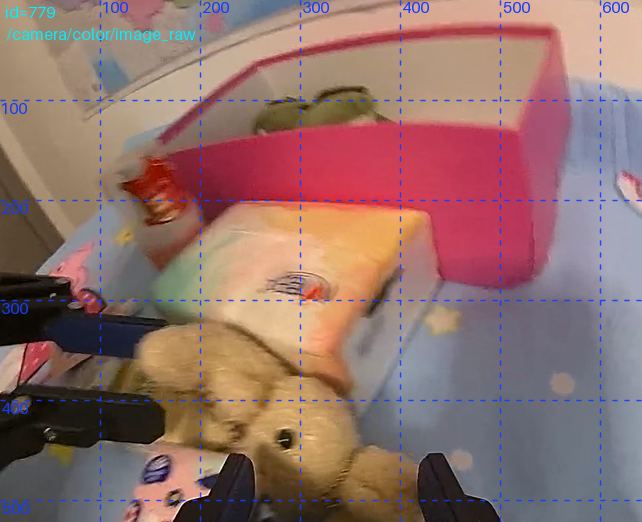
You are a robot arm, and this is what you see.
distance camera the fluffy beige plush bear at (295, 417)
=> The fluffy beige plush bear at (295, 417) sits about 4.8 inches away.
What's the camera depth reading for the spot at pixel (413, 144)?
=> Depth: 6.4 inches.
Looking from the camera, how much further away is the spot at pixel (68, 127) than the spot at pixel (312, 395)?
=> The gap is 28.0 inches.
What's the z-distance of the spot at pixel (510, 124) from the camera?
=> Roughly 11.6 inches.
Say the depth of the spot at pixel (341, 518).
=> I'd say 4.3 inches.
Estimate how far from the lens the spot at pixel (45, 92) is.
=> Roughly 30.7 inches from the viewpoint.
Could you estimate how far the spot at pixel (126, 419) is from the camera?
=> About 4.4 inches from the camera.
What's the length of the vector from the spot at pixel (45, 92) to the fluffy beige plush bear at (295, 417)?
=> Best guess: 41.7 inches.
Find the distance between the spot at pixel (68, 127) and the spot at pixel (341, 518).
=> Approximately 41.7 inches.
